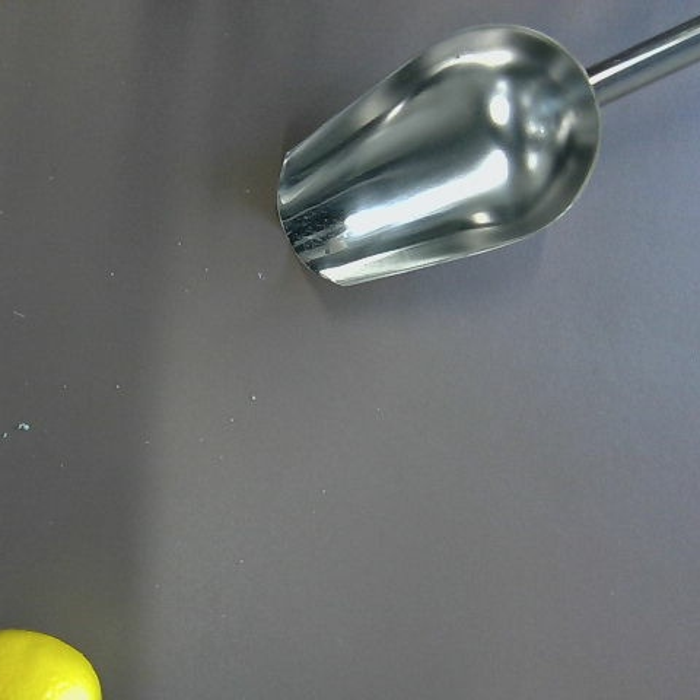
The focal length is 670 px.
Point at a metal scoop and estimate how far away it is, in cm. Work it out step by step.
Pixel: (445, 153)
Edges: (463, 33), (551, 220)
Apparent span = sqrt((551 - 463)**2 + (220 - 33)**2) = 207 px
Real span ~ 9.5 cm
Distance = focal length * real span / apparent span = 670 * 9.5 / 207 = 30.7 cm
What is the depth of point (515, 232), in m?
0.316
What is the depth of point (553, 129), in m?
0.307
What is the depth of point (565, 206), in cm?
30.8
